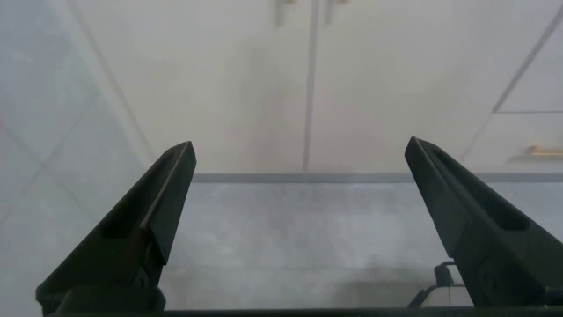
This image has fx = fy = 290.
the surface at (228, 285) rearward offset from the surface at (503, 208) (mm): 584
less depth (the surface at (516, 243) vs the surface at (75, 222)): surface at (516, 243)
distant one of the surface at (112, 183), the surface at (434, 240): surface at (434, 240)
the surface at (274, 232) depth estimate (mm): 744
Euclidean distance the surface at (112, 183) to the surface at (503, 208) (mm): 677
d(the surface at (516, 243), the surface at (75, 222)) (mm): 619
